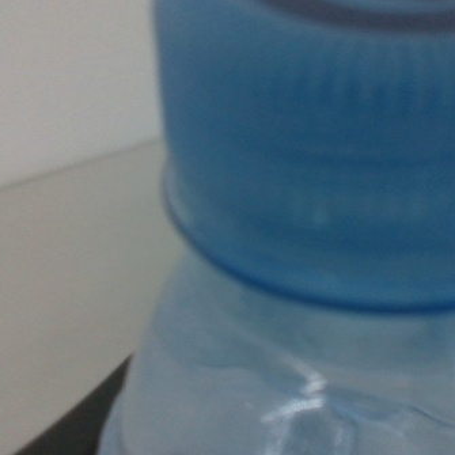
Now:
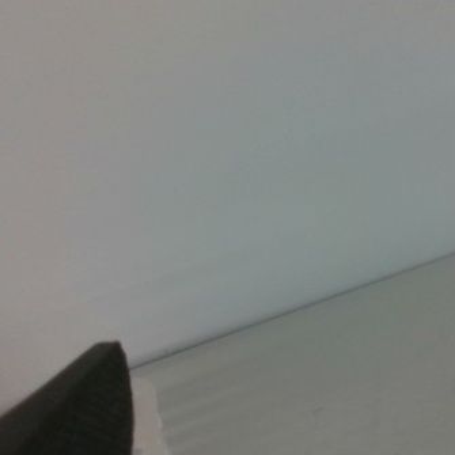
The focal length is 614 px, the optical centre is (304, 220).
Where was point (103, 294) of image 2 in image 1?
out of view
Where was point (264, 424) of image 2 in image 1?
out of view
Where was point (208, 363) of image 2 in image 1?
out of view
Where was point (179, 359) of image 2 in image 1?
out of view
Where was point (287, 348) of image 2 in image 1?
out of view
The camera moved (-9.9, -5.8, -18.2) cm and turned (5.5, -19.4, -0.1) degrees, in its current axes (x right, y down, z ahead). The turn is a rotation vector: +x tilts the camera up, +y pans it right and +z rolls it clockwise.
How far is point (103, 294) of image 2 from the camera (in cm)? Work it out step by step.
Same point in image 1: out of view, so can't triangulate
Estimated depth: about 55.3 cm
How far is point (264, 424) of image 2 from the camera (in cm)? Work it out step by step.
Same point in image 1: out of view, so can't triangulate
Estimated depth: about 52.8 cm
